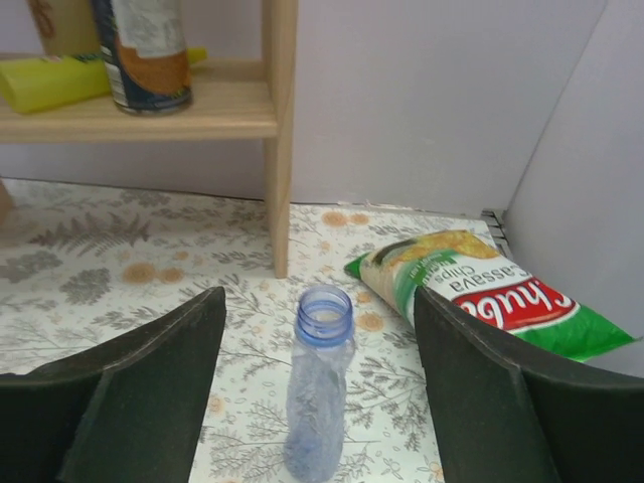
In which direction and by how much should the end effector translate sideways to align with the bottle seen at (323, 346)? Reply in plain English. Close to 0.2 centimetres to the right.
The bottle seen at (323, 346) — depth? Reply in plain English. Depth: 20.8 centimetres.
